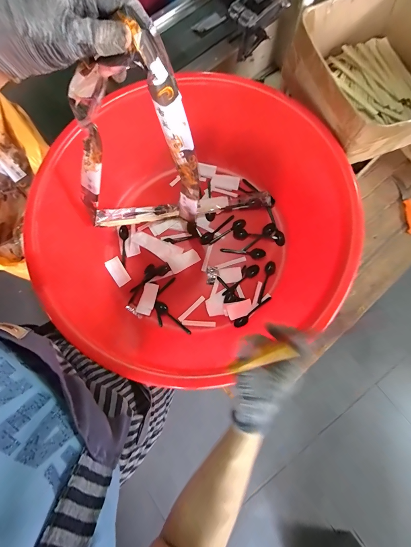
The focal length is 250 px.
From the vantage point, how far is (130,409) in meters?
0.32

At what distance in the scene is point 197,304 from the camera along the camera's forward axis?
69.0 centimetres

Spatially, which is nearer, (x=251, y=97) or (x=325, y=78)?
(x=325, y=78)

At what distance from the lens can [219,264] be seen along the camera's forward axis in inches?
27.89

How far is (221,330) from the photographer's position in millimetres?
662

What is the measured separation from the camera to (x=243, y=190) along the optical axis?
30.00 inches

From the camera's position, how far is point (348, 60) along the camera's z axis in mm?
643

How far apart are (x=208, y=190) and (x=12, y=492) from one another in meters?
0.71

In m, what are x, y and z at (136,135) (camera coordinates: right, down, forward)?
(-0.193, -0.385, 0.701)

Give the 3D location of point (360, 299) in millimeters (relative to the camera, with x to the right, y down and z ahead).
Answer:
(434, 72, 707)

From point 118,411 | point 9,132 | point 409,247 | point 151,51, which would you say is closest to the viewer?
point 151,51

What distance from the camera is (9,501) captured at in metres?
0.17

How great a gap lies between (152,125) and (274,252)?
49.4 cm

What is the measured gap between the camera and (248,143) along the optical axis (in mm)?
692

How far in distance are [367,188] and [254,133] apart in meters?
0.39

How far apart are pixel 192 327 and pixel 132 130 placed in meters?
0.56

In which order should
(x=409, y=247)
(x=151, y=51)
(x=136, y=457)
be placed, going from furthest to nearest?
1. (x=409, y=247)
2. (x=136, y=457)
3. (x=151, y=51)

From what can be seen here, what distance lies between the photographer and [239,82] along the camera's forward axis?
0.58 meters

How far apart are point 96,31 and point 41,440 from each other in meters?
0.34

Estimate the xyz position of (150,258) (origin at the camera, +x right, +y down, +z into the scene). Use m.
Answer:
(-0.158, -0.043, 0.719)

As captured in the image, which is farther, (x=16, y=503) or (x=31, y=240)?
(x=31, y=240)

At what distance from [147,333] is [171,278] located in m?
0.16

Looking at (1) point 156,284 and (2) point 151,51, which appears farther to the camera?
(1) point 156,284
